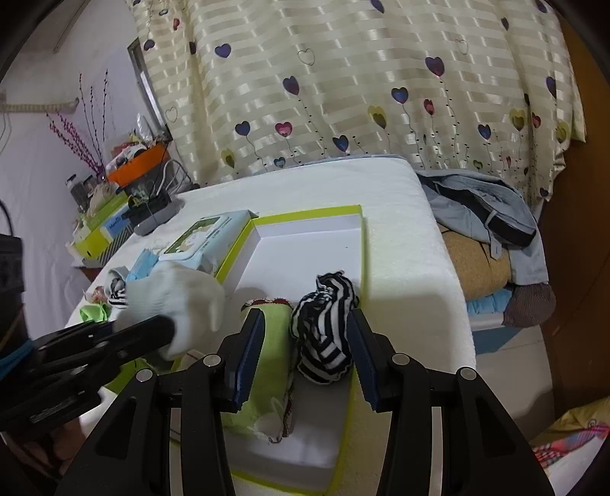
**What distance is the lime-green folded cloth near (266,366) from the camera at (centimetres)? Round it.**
15

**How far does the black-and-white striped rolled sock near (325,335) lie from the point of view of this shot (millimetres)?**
151

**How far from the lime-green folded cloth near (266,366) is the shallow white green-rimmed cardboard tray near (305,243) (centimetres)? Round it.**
18

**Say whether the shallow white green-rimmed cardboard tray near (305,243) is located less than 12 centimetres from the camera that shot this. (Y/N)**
N

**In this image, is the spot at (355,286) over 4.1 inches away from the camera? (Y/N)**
Y

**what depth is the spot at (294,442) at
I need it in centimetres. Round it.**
13

